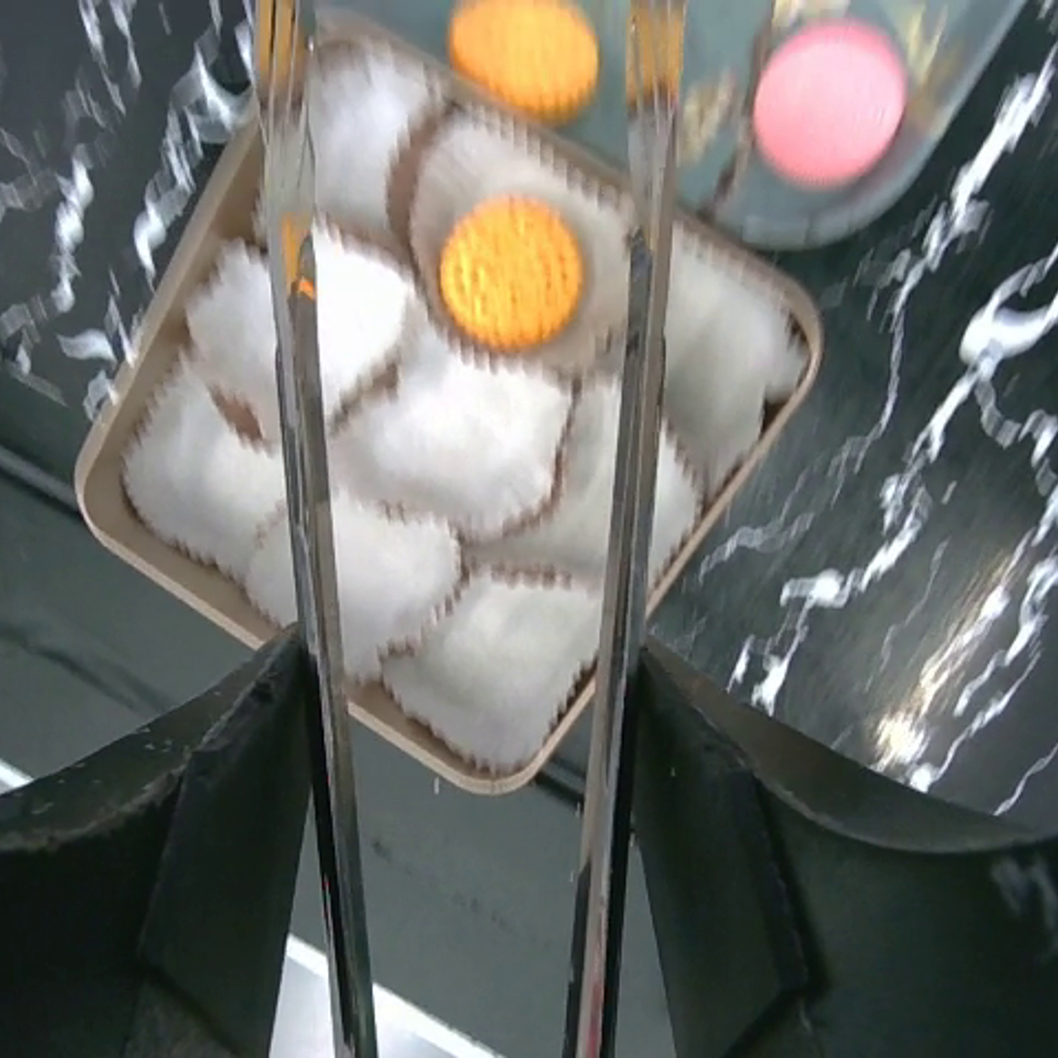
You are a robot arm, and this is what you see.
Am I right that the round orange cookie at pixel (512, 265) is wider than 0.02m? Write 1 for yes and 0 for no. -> 1
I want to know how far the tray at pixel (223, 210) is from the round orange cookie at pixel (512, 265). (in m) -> 0.095m
